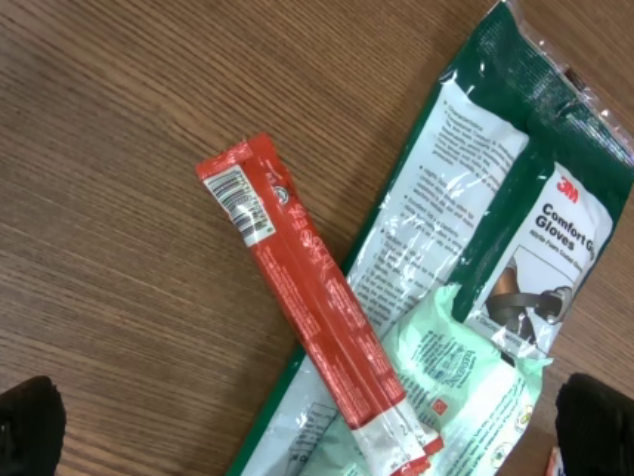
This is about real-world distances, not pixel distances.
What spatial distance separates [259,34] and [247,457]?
0.570ft

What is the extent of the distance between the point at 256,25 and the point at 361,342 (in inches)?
5.29

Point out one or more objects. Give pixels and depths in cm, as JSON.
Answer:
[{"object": "glove package", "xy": [489, 247], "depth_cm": 23.2}, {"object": "red packet", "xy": [312, 321], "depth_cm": 19.0}]

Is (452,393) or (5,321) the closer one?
(5,321)

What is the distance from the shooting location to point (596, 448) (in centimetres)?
7.6

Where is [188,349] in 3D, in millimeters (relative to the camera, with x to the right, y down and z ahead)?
(-53, 46, 199)

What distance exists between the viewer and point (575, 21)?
252 mm

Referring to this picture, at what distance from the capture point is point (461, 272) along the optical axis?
23.0 centimetres

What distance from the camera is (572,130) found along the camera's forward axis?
0.244 metres

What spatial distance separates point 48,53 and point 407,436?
0.644ft

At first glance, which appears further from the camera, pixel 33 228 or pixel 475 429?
pixel 475 429

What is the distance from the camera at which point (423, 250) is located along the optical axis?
0.221 m

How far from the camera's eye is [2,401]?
0.077 m

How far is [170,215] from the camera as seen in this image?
0.623 feet

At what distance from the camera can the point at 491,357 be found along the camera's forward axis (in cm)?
20.1

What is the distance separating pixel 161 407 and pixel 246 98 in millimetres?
132

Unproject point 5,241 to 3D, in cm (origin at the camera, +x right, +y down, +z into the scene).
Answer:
(-11.3, 0.1, 17.1)

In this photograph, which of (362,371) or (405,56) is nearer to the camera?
(362,371)
